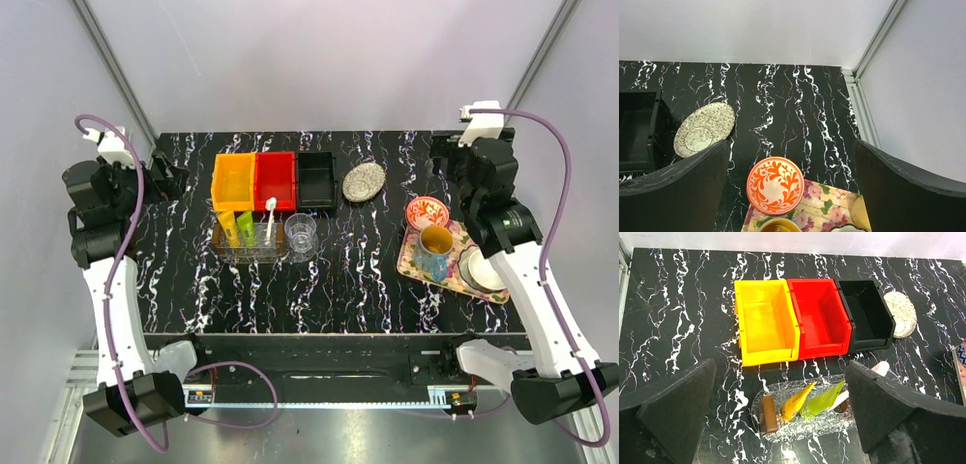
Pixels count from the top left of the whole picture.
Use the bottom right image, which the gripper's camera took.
teleop check: sideways distance from claw to the brown block at (768, 413) in millimetres? Use signs: + is right.
=> -21
Side of the tray at (793, 433) with respect to the end effector: left or right?
=> right
Straight-line distance, gripper fingertips to the yellow tube at (797, 402) in millimetres?
=> 192
The brown block at (768, 413) — how far ahead of the fingertips along the approach axis in millimetres?
=> 63
Along the gripper's axis, how far is the tray at (793, 433) ahead of the jaws in millimetres?
=> 59
